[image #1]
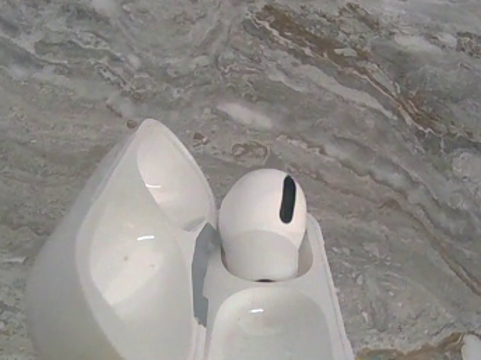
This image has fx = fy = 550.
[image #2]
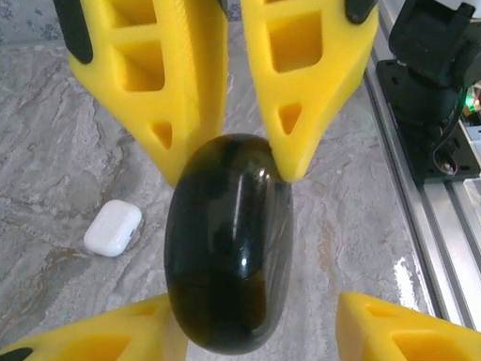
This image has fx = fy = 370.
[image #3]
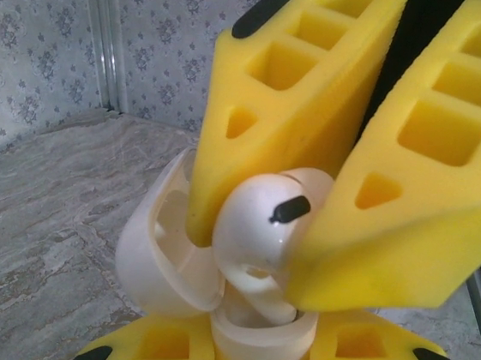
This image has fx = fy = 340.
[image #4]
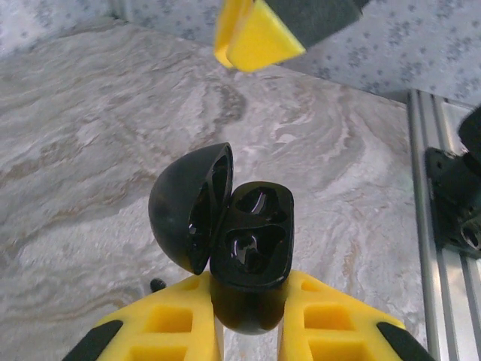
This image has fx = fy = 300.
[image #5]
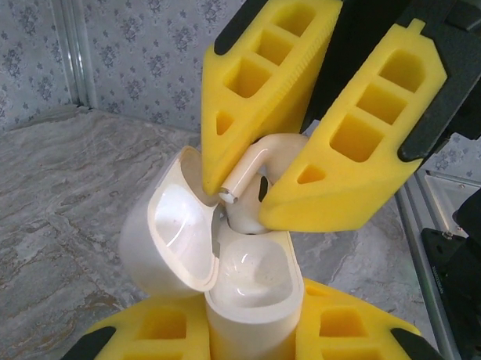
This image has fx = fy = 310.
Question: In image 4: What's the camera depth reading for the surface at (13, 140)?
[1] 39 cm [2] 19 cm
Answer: 1

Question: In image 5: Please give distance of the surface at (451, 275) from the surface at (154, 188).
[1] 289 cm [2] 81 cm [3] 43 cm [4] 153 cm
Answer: 3

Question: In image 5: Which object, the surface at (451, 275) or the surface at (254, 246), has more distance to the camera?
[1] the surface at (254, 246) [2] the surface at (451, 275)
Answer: 2

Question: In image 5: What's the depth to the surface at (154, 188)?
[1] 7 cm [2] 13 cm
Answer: 1

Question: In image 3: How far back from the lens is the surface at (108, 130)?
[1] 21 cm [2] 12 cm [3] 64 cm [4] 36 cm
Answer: 3

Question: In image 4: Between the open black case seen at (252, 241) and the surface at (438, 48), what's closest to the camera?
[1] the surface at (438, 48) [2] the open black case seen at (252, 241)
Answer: 2

